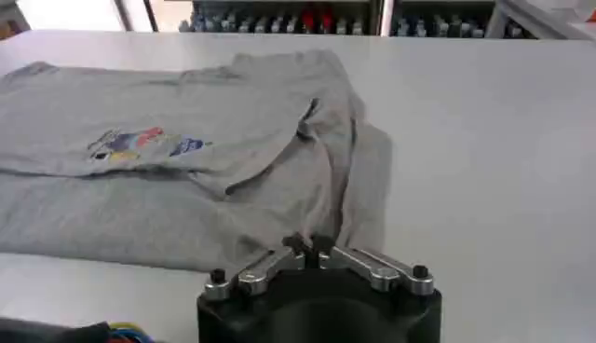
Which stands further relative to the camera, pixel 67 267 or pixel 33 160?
pixel 33 160

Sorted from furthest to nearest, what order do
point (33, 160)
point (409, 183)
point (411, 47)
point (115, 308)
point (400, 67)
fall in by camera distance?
point (411, 47), point (400, 67), point (33, 160), point (409, 183), point (115, 308)

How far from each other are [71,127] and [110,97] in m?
0.08

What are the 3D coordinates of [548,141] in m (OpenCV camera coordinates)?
(0.275, -0.040, 0.340)

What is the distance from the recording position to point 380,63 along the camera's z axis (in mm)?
506

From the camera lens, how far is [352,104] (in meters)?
0.41

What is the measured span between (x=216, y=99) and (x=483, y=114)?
35.3 centimetres

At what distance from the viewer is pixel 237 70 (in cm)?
50.0

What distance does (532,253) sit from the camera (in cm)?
23.8

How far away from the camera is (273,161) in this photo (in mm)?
326

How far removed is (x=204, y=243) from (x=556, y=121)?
0.42 metres

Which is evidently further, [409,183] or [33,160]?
[33,160]

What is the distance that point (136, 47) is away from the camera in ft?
1.98

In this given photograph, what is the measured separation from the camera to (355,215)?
10.71 inches

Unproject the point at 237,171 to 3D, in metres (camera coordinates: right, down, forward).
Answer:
(-0.065, -0.006, 0.315)

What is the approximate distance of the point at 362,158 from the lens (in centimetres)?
32.7

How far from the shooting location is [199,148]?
1.139 ft

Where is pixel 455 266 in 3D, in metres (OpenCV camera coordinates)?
(0.117, 0.067, 0.232)

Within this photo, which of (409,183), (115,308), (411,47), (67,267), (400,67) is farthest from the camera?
(411,47)

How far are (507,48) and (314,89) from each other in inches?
14.69

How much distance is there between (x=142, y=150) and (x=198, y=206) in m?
0.12

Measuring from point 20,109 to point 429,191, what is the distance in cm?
55.0

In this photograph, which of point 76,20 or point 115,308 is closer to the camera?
point 115,308
